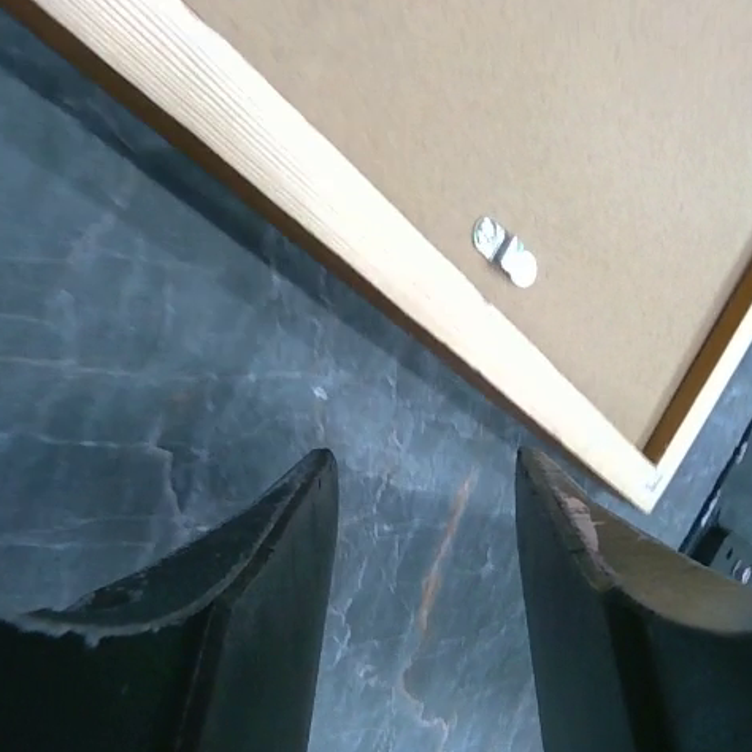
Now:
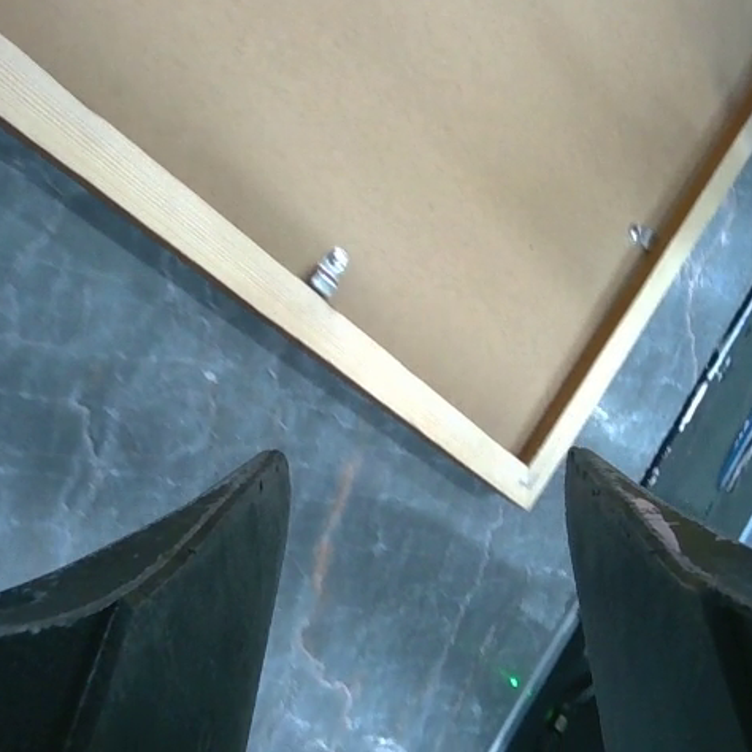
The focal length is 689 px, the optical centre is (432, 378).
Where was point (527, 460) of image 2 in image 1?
[654, 457]
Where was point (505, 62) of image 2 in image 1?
out of view
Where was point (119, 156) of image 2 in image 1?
[239, 94]
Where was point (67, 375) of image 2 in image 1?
[144, 410]
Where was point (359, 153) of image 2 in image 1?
[519, 86]
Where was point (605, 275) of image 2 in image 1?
[743, 236]
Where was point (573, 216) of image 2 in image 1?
[723, 166]
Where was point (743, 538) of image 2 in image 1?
out of view
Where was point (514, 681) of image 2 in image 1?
hidden
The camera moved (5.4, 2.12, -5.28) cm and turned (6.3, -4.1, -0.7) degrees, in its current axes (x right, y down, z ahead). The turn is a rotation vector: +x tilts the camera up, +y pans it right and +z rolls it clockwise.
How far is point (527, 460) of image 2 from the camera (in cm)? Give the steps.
Same point in image 1: (654, 457)
Lens distortion: small
Without the rotation = (654, 457) rotated by (-6.3, 4.1, 0.7) degrees = (713, 541)
Parallax in x = 713 - 527 = 186 px
Pixels from centre = 713 - 432 = 281 px
Depth = (focal length * move right - pixels from centre * move ahead) / parallax = (689 * 5.4 - 281 * (-5.28)) / 186 = (3720.6 - (-1483.68)) / 186 = 5204.28 / 186 = 28.0 cm
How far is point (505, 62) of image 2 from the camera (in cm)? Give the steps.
Same point in image 1: out of view, so can't triangulate
Estimated depth: about 23.4 cm
